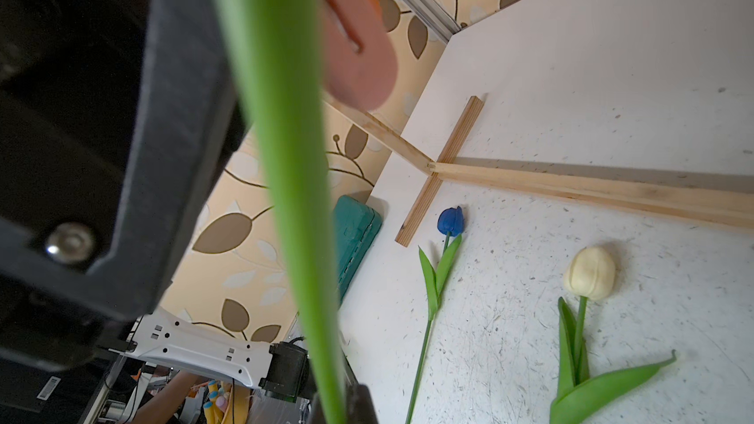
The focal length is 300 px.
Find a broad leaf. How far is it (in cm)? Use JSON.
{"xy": [446, 261], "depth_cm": 42.4}
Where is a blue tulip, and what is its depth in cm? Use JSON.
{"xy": [450, 224], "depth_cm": 43.1}
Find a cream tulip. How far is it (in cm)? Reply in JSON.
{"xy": [589, 276], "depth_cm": 25.5}
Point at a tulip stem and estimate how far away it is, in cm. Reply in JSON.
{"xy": [414, 394], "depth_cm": 40.3}
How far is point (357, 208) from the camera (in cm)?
66.1
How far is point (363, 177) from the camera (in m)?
0.798
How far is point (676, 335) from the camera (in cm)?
21.9
